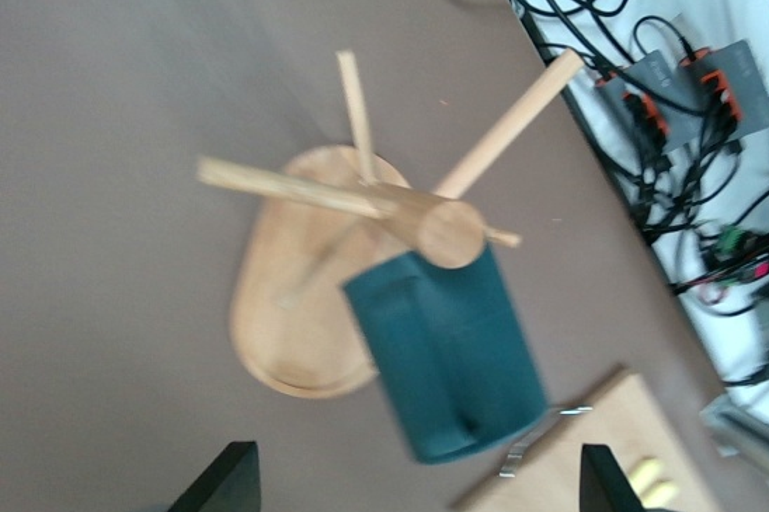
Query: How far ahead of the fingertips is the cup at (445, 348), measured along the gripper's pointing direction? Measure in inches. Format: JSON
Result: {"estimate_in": 2.9}
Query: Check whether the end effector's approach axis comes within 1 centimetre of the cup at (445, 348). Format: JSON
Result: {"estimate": false}
